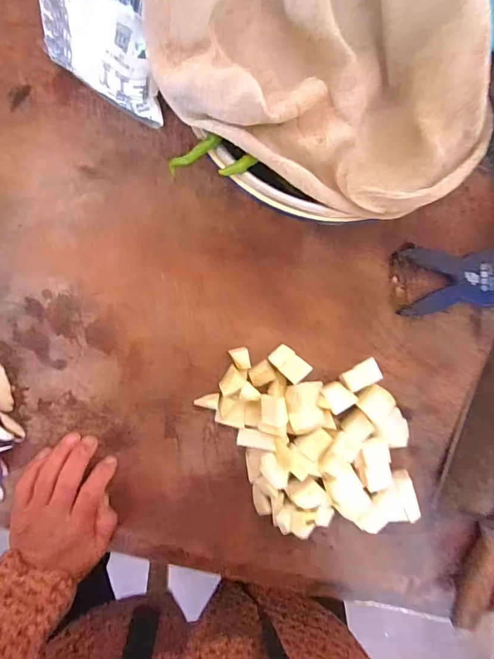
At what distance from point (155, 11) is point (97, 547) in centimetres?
42.2

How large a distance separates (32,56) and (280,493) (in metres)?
0.451

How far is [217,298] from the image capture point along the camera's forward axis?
0.407 metres

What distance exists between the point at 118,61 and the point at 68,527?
0.382 meters

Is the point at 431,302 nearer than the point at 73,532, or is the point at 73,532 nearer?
the point at 73,532

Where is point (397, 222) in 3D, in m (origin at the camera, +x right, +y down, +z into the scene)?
(0.149, -0.104, 0.432)

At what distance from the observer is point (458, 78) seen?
32.8 centimetres

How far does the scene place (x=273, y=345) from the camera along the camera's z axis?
421mm

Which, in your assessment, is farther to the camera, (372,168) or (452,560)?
(452,560)

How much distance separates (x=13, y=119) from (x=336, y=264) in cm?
31.3

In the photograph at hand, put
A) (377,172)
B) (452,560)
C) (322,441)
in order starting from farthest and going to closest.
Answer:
(452,560) → (322,441) → (377,172)

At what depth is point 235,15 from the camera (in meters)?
0.339

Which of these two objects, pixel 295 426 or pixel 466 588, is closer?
pixel 295 426

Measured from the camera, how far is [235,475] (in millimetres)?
431

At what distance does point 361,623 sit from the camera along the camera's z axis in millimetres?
1144

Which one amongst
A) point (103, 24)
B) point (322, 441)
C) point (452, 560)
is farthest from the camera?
point (452, 560)

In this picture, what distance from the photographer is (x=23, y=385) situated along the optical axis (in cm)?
40.7

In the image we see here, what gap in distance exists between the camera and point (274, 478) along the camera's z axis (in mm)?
405

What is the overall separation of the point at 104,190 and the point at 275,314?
19.0 centimetres

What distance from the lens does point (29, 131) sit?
390 millimetres

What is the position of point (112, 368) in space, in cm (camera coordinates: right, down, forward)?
(-12.8, 3.8, 41.7)

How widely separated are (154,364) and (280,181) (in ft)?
0.659

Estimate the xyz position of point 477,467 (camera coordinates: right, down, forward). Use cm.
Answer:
(24.0, 14.5, 44.4)
